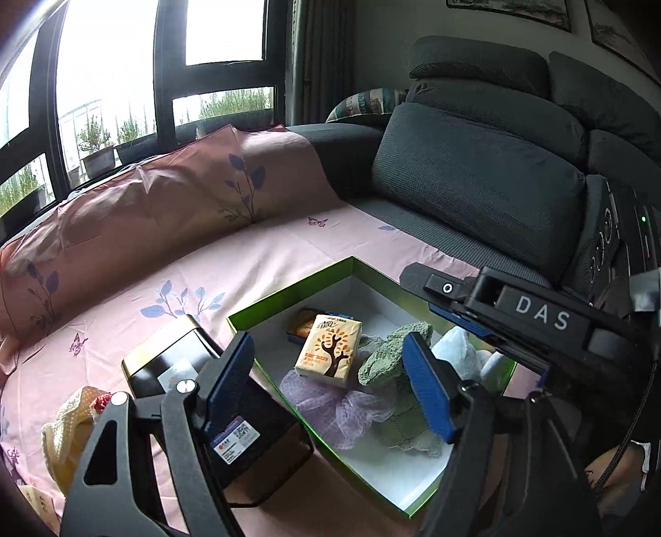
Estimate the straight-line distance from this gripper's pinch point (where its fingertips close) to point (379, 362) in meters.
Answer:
0.106

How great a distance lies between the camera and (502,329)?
0.071 metres

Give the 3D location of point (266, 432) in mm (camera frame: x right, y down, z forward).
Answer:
(-39, 98, 127)

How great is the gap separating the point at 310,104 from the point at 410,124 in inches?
23.81

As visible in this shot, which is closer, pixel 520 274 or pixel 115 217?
pixel 115 217

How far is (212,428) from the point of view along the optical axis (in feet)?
0.222

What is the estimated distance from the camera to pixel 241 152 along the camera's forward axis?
1.751 ft

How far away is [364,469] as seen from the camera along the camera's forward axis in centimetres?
19.3

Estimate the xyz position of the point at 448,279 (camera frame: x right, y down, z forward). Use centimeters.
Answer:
(5.9, 0.5, 11.8)

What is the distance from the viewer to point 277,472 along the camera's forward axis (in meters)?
0.150

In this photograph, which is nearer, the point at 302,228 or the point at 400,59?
the point at 302,228

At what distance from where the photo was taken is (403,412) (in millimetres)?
236

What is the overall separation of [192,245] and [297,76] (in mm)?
962

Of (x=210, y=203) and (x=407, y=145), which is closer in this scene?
(x=210, y=203)

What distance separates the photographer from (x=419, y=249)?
1.768ft

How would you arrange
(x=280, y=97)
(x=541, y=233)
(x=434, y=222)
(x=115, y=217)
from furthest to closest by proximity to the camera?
(x=280, y=97), (x=434, y=222), (x=541, y=233), (x=115, y=217)

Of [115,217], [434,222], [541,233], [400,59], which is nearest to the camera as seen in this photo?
[115,217]

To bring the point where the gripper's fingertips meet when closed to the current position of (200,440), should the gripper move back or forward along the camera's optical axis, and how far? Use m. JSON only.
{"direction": "back", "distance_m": 0.070}

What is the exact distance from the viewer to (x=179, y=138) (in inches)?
36.69

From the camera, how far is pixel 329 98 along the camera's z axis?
105.5 centimetres

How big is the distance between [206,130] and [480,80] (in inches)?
48.51

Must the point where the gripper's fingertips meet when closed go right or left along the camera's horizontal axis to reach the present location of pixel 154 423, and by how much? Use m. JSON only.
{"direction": "left", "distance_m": 0.063}

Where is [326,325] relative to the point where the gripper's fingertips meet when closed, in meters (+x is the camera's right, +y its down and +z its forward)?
(-0.004, 0.025, 0.140)

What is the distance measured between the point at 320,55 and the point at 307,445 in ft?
4.537

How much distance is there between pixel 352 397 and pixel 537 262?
59.1cm

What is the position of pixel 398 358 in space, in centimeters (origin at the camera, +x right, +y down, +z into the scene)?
(5.6, 7.3, 19.8)

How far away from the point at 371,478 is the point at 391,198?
73.0 centimetres
